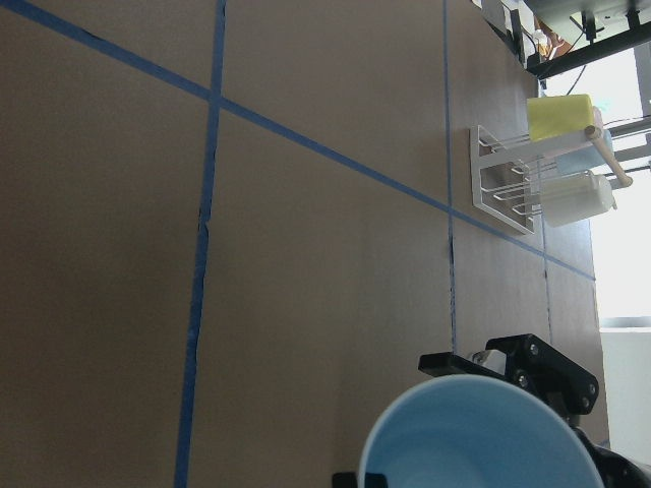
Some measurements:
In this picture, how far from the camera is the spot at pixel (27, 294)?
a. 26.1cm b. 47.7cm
a. 26.1cm
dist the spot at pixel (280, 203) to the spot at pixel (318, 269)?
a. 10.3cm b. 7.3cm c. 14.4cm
b. 7.3cm
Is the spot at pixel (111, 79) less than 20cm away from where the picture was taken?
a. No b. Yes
a. No
